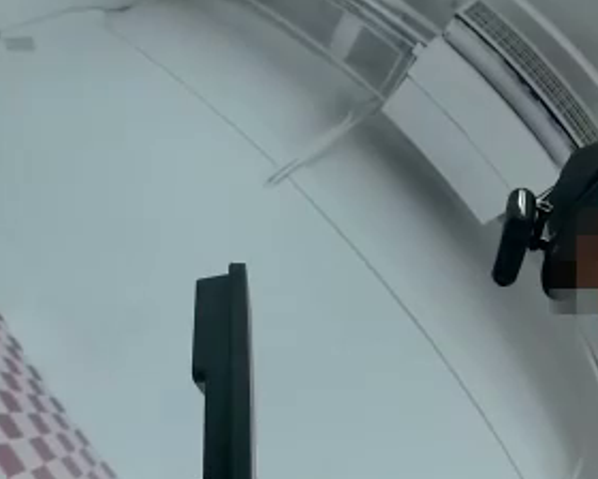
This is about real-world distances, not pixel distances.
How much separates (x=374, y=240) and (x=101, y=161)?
132.8 cm

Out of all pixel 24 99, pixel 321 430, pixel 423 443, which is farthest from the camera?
pixel 24 99

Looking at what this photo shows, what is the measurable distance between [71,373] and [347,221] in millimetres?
1362

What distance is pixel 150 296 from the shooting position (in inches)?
42.73

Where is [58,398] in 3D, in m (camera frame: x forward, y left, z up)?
(0.779, 0.784, -0.497)

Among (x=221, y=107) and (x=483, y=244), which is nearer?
(x=221, y=107)

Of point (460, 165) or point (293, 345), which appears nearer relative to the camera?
point (293, 345)

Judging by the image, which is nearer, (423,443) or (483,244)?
(423,443)

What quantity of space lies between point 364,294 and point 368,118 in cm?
125.2

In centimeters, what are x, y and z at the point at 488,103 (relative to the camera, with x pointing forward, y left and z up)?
(151.9, -90.5, 67.0)

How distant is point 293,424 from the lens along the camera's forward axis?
3.439 feet

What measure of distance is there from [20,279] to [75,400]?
0.519 meters

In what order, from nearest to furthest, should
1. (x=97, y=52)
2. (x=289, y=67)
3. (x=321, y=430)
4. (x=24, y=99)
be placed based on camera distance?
(x=321, y=430)
(x=24, y=99)
(x=97, y=52)
(x=289, y=67)

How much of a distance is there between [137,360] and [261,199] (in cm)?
88.1

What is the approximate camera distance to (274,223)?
4.766ft

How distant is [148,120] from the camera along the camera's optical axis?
1.504 meters

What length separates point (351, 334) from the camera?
132.2 centimetres

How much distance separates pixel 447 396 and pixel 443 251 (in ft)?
2.544

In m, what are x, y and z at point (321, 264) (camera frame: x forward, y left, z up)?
(1.440, -0.099, -0.105)

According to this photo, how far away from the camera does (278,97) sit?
1911 millimetres

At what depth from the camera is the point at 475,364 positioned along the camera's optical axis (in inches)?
59.65

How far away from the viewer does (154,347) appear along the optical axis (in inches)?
39.35

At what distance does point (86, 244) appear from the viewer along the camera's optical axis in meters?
1.086
